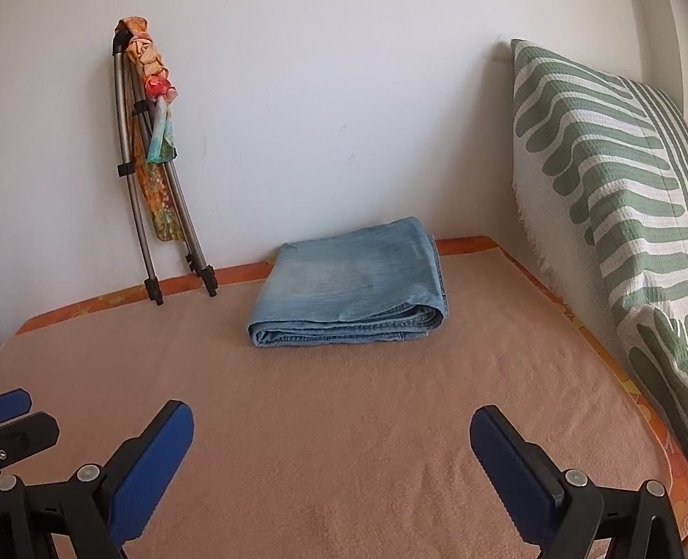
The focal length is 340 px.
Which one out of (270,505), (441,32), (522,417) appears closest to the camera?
(270,505)

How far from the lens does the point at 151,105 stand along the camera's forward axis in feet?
1.37

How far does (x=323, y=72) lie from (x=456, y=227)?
421mm

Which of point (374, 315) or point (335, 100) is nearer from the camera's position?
point (374, 315)

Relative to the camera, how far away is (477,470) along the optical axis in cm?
25.6

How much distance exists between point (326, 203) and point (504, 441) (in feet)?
1.93

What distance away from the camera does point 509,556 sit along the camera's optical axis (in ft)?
0.58

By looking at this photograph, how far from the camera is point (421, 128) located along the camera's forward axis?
0.59m

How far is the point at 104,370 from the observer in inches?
16.11

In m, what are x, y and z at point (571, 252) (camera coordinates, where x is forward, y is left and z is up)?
(0.460, -0.374, 0.051)

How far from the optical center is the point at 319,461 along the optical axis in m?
0.28

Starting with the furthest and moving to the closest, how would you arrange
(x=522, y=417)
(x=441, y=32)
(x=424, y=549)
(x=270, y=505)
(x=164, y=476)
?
(x=441, y=32) > (x=522, y=417) > (x=270, y=505) > (x=424, y=549) > (x=164, y=476)

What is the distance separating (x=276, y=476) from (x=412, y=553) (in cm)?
14.5

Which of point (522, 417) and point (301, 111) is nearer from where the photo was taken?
point (522, 417)

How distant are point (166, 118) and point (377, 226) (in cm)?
41.1

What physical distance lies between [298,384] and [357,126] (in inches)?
17.90

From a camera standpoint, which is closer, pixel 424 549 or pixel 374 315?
pixel 424 549

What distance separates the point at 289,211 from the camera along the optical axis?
24.71 inches

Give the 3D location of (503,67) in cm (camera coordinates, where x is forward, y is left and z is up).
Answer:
(53.4, -33.3, 44.3)

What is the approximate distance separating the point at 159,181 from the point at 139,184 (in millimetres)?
40

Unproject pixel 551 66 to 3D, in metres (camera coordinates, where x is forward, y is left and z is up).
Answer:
(0.437, -0.385, 0.399)

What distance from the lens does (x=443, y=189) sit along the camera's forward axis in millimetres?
657

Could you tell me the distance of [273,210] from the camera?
2.036ft
